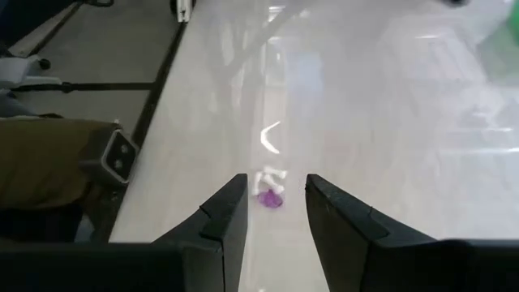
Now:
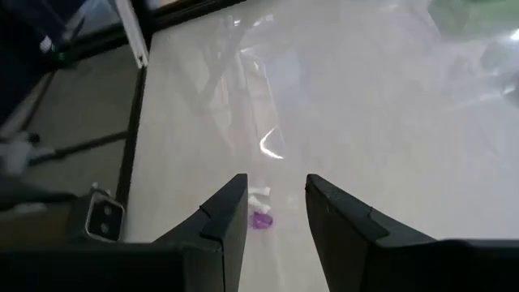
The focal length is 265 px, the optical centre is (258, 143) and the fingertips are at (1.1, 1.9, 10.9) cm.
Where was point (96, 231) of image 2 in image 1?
[111, 165]
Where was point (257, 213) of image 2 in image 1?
[271, 191]
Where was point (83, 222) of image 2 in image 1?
[100, 153]
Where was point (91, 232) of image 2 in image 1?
[105, 164]
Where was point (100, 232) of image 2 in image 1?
[113, 166]
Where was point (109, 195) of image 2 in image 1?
[127, 135]
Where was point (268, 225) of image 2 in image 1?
[277, 206]
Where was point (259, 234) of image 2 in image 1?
[268, 215]
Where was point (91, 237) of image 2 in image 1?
[105, 169]
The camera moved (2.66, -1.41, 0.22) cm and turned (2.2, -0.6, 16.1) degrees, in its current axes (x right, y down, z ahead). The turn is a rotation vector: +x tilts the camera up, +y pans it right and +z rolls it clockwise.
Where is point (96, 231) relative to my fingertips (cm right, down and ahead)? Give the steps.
In image 1: (111, 165)
Lens distortion: small
Without the rotation = (111, 165) rotated by (-2.2, 0.6, -16.1) degrees = (127, 215)
Disparity in x = 127 − 96 = 31 px
Pixels from centre = 127 − 258 = -131 px
Depth = (focal length × move right − pixels from centre × move ahead) / disparity = (265 × 2.66 − (-131) × 0.22) / 31 = (704.9 − (-28.82)) / 31 = 733.72 / 31 = 23.7 cm
Right of the camera ≈ -14.6 cm
Down from the camera ≈ 8.0 cm
From the fingertips = (right, down, depth) − fingertips = (-14.6, 8.0, 23.7) − (1.1, 1.9, 10.9) = (-15.7, 6.1, 12.8) cm
Would closing now pinch that exact spot? no
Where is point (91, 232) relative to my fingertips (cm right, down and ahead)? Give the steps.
In image 1: (105, 164)
Lens distortion: small
Without the rotation = (105, 164) rotated by (-2.2, 0.6, -16.1) degrees = (121, 215)
Disparity in x = 121 − 91 = 30 px
Pixels from centre = 121 − 258 = -137 px
Depth = (focal length × move right − pixels from centre × move ahead) / disparity = (265 × 2.66 − (-137) × 0.22) / 30 = (704.9 − (-30.14)) / 30 = 735.04 / 30 = 24.5 cm
Right of the camera ≈ -15.7 cm
Down from the camera ≈ 8.3 cm
From the fingertips = (right, down, depth) − fingertips = (-15.7, 8.3, 24.5) − (1.1, 1.9, 10.9) = (-16.8, 6.4, 13.6) cm
Would closing now pinch that exact spot? no
